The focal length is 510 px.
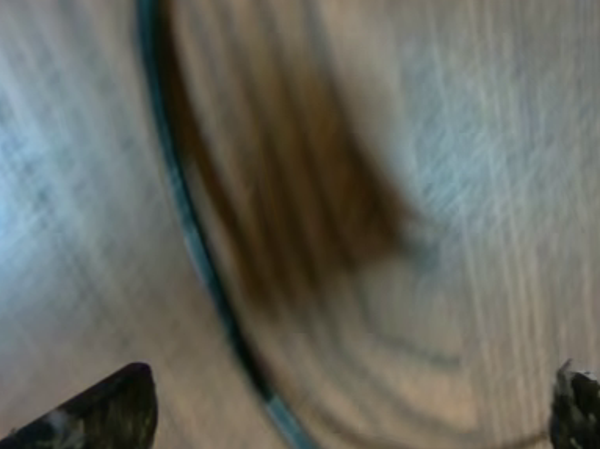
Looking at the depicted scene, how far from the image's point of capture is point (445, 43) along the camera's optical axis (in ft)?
0.361

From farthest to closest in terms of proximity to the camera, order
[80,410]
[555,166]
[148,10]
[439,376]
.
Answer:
[439,376] > [555,166] > [148,10] > [80,410]

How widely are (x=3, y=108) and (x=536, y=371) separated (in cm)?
15.2

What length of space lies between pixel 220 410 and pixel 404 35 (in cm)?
10.6

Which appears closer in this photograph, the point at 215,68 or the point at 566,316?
the point at 215,68

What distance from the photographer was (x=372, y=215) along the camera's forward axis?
124mm

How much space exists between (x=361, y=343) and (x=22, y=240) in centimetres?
8.4

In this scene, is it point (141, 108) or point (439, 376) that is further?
point (439, 376)

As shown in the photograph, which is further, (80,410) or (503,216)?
(503,216)

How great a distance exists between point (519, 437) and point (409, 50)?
126mm

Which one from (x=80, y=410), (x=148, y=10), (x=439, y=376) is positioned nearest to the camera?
(x=80, y=410)

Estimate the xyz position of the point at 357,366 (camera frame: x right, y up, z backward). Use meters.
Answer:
(0.016, -0.039, -0.140)

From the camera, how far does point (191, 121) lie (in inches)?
4.42

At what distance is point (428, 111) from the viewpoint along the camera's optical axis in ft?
0.380

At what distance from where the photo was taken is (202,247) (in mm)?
123

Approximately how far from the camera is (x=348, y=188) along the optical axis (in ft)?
0.397

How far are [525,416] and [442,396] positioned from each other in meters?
0.031

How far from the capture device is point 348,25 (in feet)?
0.352

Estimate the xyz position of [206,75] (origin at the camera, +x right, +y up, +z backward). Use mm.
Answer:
(-19, 31, -109)

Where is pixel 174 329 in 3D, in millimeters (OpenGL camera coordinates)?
(-30, -26, -130)

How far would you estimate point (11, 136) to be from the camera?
0.110 m

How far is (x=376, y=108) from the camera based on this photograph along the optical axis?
0.375 feet
